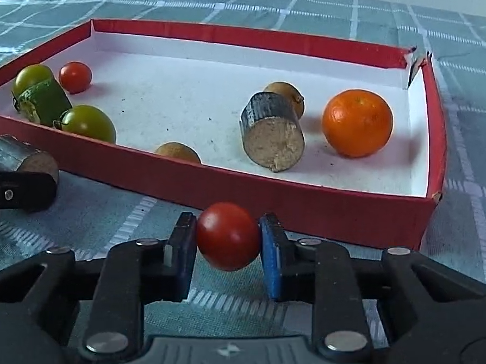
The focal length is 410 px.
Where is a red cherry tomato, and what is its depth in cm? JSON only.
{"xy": [228, 235], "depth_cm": 12.6}
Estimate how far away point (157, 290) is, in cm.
8.9
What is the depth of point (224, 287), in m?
0.163
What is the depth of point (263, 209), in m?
0.187
